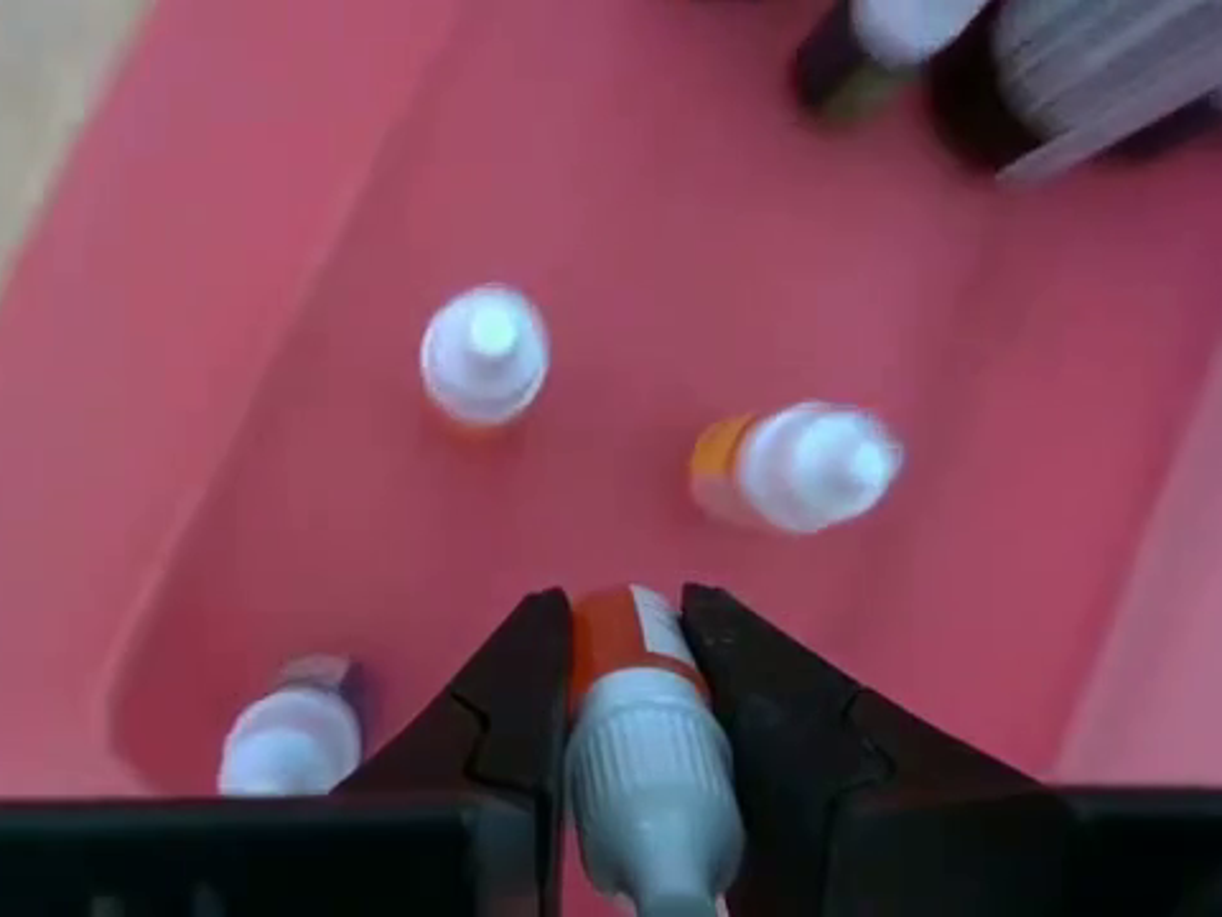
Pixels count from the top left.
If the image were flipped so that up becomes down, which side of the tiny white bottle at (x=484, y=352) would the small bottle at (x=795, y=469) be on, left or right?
Right.

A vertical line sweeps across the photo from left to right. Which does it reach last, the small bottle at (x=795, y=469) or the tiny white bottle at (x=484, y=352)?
The small bottle.

